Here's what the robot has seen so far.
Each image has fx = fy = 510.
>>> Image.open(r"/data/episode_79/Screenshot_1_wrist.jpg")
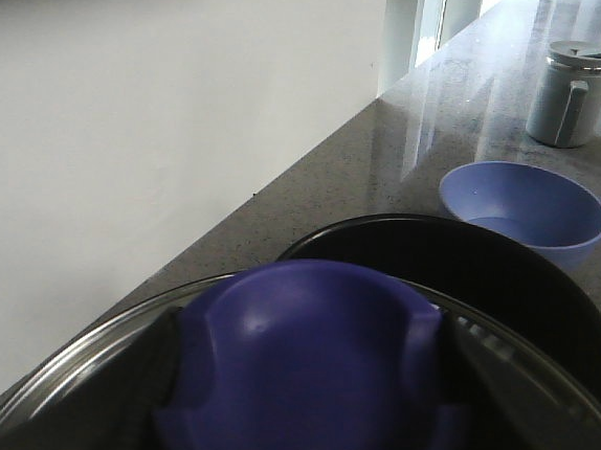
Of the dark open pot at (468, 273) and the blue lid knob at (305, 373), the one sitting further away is the dark open pot.
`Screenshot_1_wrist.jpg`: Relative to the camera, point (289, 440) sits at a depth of 9 cm.
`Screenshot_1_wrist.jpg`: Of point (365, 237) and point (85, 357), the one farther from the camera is point (365, 237).
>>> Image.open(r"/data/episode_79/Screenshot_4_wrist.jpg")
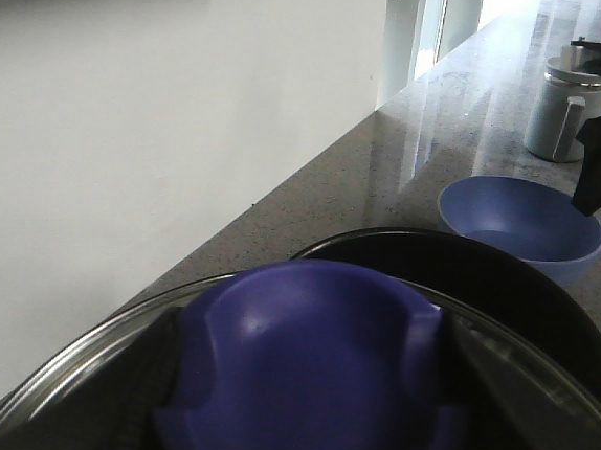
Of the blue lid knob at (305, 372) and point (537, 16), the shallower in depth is the blue lid knob at (305, 372).
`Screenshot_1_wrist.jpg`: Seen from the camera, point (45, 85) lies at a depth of 33 cm.
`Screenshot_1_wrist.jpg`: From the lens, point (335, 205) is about 58 cm away.
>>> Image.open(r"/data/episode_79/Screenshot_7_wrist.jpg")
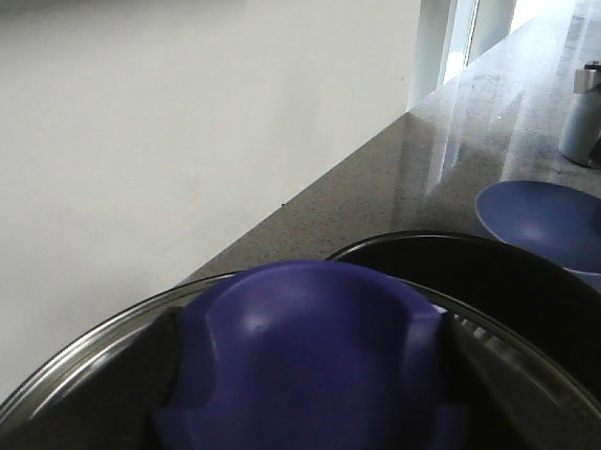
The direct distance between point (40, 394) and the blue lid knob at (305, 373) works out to 4 cm.
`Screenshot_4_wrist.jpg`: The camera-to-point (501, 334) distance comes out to 21 cm.
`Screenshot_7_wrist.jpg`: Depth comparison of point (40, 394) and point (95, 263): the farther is point (95, 263).
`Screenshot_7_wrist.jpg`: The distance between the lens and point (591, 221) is 51 cm.
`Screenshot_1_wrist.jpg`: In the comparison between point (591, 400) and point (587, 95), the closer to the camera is point (591, 400).
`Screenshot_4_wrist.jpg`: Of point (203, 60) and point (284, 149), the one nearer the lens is point (203, 60).
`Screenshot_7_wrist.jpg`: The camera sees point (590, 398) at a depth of 19 cm.
